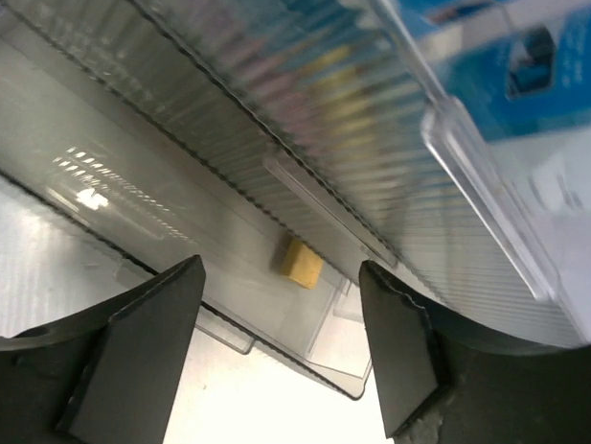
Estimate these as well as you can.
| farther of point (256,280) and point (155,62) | point (256,280) |
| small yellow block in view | 1 |
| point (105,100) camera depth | 176 millimetres |
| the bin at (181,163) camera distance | 200 millimetres |
